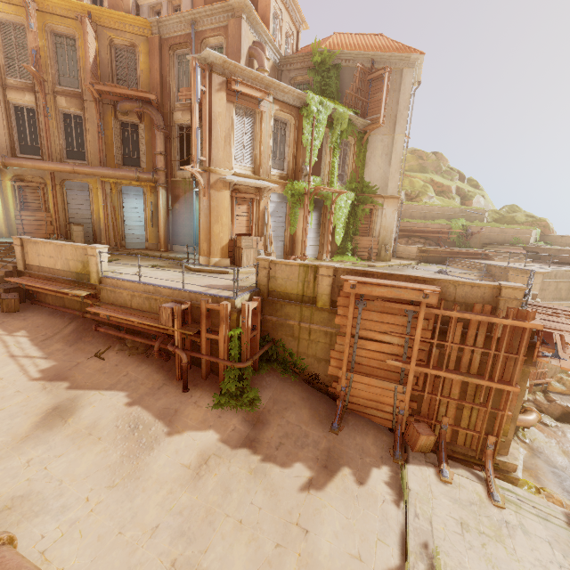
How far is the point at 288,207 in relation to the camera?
54.5ft

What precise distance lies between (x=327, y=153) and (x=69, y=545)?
19.2m

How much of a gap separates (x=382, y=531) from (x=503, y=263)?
2125cm

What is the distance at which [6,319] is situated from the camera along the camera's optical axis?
1124 centimetres

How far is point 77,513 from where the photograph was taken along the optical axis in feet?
19.0

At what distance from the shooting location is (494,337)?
7.88 meters

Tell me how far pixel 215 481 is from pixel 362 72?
2204 centimetres

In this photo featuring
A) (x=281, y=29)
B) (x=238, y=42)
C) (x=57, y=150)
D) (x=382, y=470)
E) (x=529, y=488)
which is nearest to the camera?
(x=382, y=470)

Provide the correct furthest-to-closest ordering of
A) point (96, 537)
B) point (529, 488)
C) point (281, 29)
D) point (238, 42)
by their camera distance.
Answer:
point (281, 29) > point (238, 42) > point (529, 488) > point (96, 537)

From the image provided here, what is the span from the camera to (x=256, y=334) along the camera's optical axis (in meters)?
9.79

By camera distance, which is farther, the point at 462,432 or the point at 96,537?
the point at 462,432

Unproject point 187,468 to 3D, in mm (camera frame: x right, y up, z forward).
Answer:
(-2391, -4488, 6988)

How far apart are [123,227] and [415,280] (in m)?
17.7

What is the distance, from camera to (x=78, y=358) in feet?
32.8

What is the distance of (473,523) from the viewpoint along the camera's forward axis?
6812 mm

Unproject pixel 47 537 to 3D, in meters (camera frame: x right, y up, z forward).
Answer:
(-4.42, -4.70, 5.31)

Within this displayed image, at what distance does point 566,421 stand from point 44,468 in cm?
2161

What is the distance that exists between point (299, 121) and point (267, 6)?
772cm

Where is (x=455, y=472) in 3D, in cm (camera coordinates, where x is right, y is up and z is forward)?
(488, -536, 815)

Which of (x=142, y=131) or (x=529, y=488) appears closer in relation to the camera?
(x=529, y=488)

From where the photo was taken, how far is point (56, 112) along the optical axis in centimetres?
1609

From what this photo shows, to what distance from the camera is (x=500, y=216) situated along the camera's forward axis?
97.8 ft

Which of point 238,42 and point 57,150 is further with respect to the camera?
point 57,150
